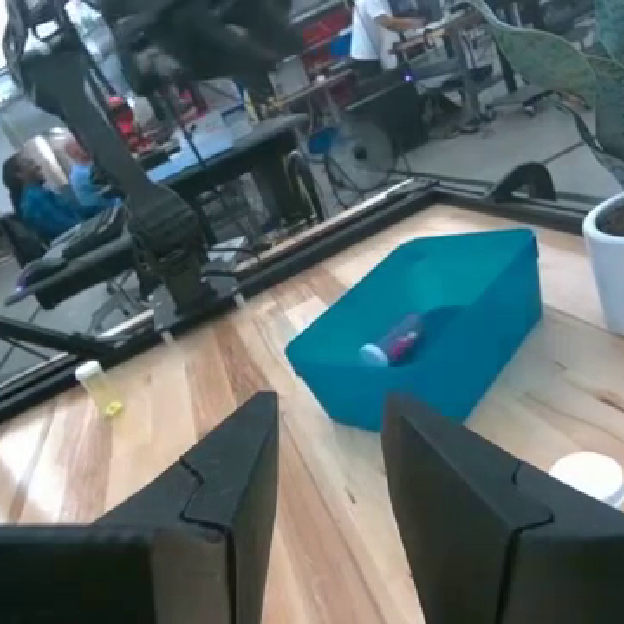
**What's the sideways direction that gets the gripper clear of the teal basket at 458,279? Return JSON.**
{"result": "left"}

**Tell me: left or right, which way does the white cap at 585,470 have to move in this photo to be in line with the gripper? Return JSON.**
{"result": "left"}

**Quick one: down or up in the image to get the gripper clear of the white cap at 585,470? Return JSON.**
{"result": "up"}

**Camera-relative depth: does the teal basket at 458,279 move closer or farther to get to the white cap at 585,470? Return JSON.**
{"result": "closer"}

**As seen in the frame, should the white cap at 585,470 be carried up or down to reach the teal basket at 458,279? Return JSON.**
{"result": "up"}

